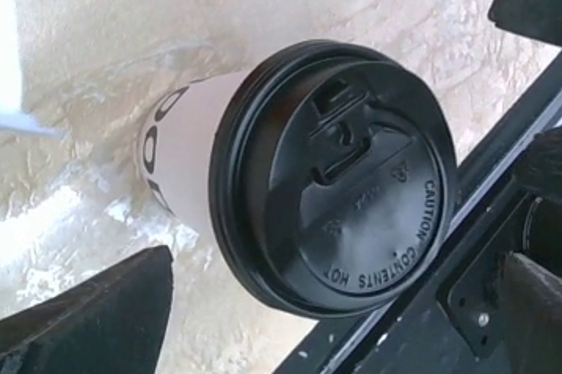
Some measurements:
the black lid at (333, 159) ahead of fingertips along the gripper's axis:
1.8 inches
